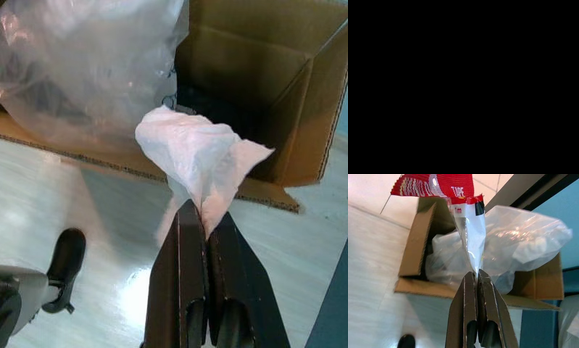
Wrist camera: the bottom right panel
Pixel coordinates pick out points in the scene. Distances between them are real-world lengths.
- What distance separates the spot at <484, 293> from the spot at <530, 293>?
- 51.0 centimetres
- Say how far the spot at <403, 235> is from the spot at <495, 232>.
- 45.2 centimetres
- Tell me how far into the scene the spot at <498, 309> sits, measured from the camera.
- 7.1 centimetres
- Ranking the spot at <400, 318> and the spot at <497, 242> by distance from the camera, which comes out farther?
- The spot at <400, 318>
